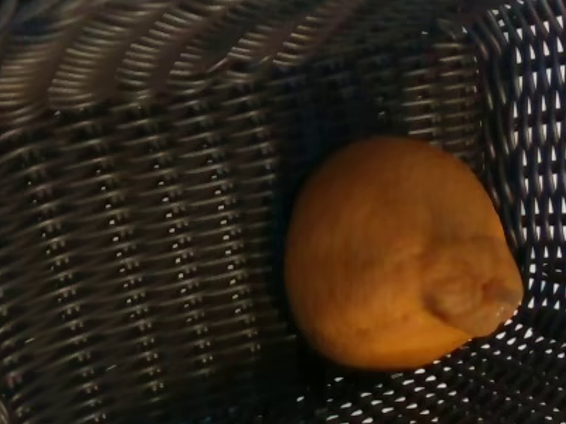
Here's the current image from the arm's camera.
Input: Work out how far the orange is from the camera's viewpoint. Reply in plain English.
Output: Its depth is about 6.6 inches.
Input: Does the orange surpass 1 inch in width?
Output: yes
